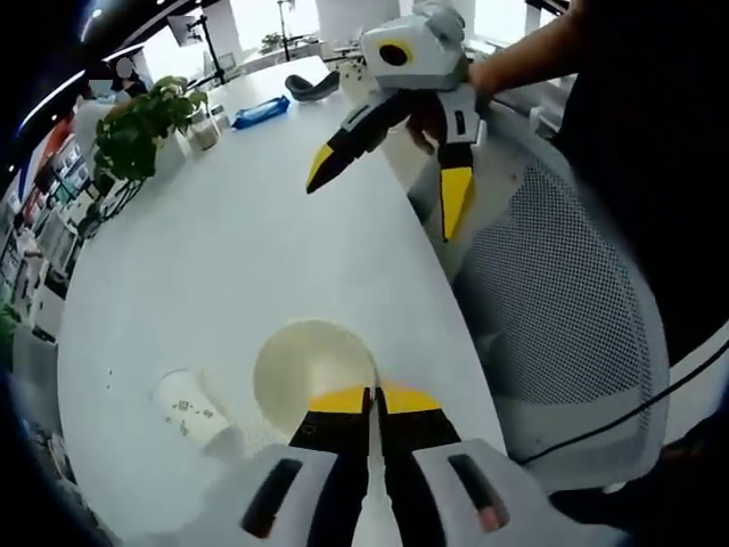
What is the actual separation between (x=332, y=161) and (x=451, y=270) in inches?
8.19

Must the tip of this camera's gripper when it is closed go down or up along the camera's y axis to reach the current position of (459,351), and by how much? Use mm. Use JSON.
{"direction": "down", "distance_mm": 32}

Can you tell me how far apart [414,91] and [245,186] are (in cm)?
34.8

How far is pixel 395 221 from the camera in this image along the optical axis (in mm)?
322

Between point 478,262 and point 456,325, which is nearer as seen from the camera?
point 456,325

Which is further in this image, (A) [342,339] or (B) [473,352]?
(B) [473,352]

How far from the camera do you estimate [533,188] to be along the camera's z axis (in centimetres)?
20.7

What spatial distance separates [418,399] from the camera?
8.7 cm

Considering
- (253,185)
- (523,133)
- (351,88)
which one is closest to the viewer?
(523,133)

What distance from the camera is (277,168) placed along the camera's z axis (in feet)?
1.329

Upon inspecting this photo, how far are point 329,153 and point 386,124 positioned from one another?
0.063 meters

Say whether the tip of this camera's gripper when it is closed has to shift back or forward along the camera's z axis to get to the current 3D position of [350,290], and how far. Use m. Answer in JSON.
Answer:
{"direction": "forward", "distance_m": 0.151}

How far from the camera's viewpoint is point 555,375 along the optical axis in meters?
0.174

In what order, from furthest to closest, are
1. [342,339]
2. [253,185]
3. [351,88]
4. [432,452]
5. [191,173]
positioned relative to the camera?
1. [351,88]
2. [191,173]
3. [253,185]
4. [342,339]
5. [432,452]

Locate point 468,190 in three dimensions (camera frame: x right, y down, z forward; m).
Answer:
(0.066, -0.055, 0.147)

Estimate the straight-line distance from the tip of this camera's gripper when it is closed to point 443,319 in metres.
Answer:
0.153

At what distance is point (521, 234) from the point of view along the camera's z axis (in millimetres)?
238

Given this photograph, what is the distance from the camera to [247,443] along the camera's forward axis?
189 mm

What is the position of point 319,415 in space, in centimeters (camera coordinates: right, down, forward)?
(-2.0, 5.4, 7.9)

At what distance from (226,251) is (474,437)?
0.400 metres

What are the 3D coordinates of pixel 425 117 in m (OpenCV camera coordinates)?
(0.055, -0.157, 0.204)

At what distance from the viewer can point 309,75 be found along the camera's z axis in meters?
0.779

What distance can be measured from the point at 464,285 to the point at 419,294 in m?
0.075

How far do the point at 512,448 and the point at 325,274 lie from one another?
1.025 feet

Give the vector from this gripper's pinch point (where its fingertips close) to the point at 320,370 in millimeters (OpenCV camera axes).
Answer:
(-27, 7, 8)

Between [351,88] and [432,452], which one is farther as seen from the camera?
[351,88]

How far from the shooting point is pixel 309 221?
0.330m
